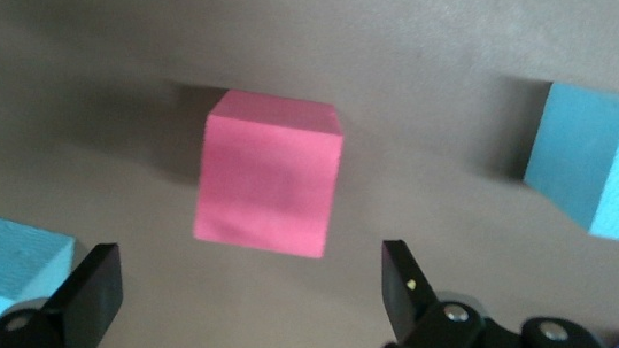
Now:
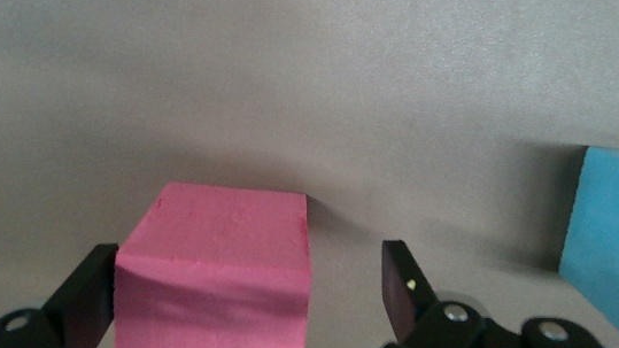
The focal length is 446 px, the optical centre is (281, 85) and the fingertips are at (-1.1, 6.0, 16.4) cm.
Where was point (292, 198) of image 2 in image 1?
[324, 105]
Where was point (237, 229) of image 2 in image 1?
[289, 115]
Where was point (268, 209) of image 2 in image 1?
[305, 109]
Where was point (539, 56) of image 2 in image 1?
[519, 9]
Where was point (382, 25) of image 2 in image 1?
out of view
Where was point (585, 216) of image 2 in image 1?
[548, 137]
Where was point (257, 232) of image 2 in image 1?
[301, 117]
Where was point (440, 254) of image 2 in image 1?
[431, 161]
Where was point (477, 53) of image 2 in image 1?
[472, 4]
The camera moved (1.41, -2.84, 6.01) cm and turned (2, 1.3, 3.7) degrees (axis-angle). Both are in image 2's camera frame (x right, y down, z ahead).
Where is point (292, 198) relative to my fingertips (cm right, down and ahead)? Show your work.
Same point in image 1: (324, 105)
Lens distortion: small
Corrected for the turn = (324, 105) rotated by (-2, -1.3, -3.7) degrees = (316, 118)
Shift in y = 118 − 198 = -80 px
Pixels from centre = 118 − 85 = 33 px
Depth = (focal length × move down − pixels from centre × move ahead) ÷ shift = (446 × (-2.84) − 33 × 6.01) ÷ (-80) = (-1266.64 − 198.33) ÷ (-80) = -1464.97 ÷ (-80) = 18.3 cm
Right of the camera = (x − centre x) × depth ÷ focal length = (292 − 281) × 18.3 ÷ 446 = 0.5 cm
Down from the camera = (y − centre y) × depth ÷ focal length = (198 − 85) × 18.3 ÷ 446 = 4.6 cm
From the fingertips = (right, down, depth) − fingertips = (0.5, 4.6, 18.3) − (-1.1, 6.0, 16.4) = (1.6, -1.4, 1.9) cm
Between the fingers? no
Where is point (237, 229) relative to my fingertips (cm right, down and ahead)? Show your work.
Same point in image 1: (289, 115)
Lens distortion: small
Corrected for the turn = (289, 115) rotated by (-2, -1.3, -3.7) degrees = (281, 130)
Shift in y = 130 − 229 = -99 px
Pixels from centre = 130 − 85 = 45 px
Depth = (focal length × move down − pixels from centre × move ahead) ÷ shift = (446 × (-2.84) − 45 × 6.01) ÷ (-99) = (-1266.64 − 270.45) ÷ (-99) = -1537.09 ÷ (-99) = 15.5 cm
Right of the camera = (x − centre x) × depth ÷ focal length = (237 − 281) × 15.5 ÷ 446 = -1.5 cm
Down from the camera = (y − centre y) × depth ÷ focal length = (229 − 85) × 15.5 ÷ 446 = 5.0 cm
From the fingertips = (right, down, depth) − fingertips = (-1.5, 5.0, 15.5) − (-1.1, 6.0, 16.4) = (-0.4, -1.0, -0.9) cm
Between the fingers? maybe
